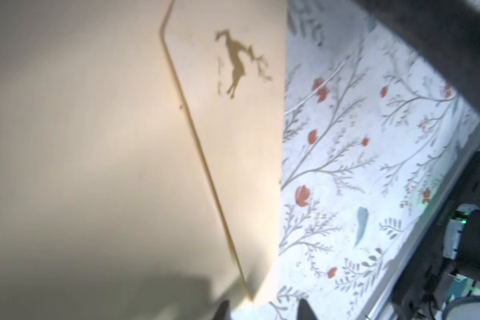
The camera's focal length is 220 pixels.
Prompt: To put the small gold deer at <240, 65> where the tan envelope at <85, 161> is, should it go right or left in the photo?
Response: left

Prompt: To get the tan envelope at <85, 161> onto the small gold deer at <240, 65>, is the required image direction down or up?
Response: up

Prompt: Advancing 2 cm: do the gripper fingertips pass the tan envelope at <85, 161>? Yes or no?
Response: yes

